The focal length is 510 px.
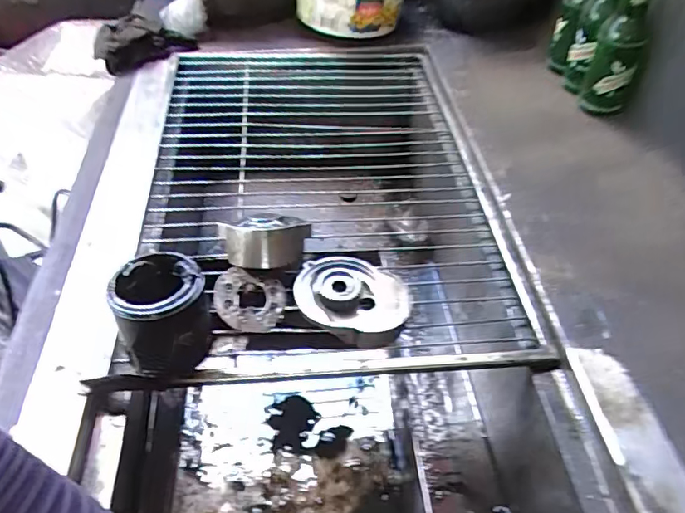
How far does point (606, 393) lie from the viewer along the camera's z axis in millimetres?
446

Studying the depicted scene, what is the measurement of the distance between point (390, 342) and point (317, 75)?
52.4 cm

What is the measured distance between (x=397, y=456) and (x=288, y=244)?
282mm

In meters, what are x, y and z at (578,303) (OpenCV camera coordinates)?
(0.235, 0.047, 0.509)

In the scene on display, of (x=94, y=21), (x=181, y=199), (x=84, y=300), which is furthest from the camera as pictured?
(x=94, y=21)

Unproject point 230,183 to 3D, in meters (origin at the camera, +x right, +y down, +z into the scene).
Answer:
(-0.143, -0.093, 0.647)

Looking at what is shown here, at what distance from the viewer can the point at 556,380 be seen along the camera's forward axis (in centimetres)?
48.9

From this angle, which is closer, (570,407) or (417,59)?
(570,407)

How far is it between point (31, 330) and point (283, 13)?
693 millimetres

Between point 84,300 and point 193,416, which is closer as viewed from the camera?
point 84,300

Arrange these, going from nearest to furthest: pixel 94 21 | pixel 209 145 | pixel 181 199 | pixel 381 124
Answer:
pixel 181 199
pixel 209 145
pixel 381 124
pixel 94 21

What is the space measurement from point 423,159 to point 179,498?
1.707 feet

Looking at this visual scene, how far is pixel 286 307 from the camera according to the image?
51.4cm

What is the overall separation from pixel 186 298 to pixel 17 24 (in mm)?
1360

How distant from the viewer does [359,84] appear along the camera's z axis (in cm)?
83.5

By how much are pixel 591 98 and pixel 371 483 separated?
1.923 feet

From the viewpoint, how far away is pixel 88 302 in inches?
21.82

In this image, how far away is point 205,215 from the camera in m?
0.616

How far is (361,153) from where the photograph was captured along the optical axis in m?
0.710

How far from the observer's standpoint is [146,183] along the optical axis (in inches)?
25.58

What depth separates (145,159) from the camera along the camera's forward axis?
0.673 m

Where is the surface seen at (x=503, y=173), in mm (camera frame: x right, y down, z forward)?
(204, -106, 652)

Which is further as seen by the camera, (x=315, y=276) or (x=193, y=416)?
(x=193, y=416)
